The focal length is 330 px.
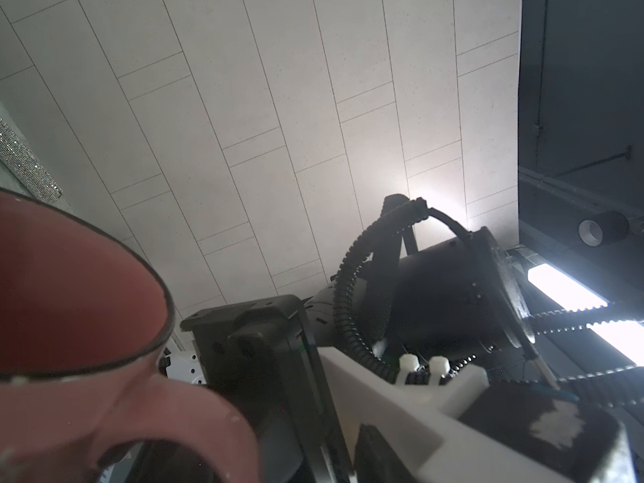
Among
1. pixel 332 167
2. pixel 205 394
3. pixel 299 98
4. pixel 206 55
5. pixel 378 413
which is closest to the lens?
pixel 205 394

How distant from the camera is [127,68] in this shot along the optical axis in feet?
1.895

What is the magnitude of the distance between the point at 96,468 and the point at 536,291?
932mm

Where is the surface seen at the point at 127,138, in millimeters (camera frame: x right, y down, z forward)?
(-387, -191, 621)

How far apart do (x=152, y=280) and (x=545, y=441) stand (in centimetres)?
11.1

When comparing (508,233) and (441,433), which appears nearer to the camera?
(441,433)

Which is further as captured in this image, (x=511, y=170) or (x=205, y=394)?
(x=511, y=170)

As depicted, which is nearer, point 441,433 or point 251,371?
point 441,433

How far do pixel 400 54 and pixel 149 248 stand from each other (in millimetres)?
659

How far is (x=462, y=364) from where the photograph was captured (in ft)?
0.563

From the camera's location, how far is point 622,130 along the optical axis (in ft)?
9.793

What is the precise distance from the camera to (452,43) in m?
0.705

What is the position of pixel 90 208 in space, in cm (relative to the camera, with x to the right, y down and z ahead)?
(-49.4, -6.5, 65.4)

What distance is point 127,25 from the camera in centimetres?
55.5

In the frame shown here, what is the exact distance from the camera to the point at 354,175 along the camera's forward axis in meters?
0.769

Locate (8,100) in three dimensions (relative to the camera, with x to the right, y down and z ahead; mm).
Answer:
(-571, -241, 548)

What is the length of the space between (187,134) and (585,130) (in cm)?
372.5

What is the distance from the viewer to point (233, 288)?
0.812 metres

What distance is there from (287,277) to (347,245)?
17.0 centimetres

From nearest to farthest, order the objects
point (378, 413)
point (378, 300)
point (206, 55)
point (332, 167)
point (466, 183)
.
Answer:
point (378, 413)
point (378, 300)
point (206, 55)
point (332, 167)
point (466, 183)

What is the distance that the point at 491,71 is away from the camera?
74.8cm

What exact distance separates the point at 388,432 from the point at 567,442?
45 mm

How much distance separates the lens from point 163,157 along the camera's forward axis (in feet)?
2.137
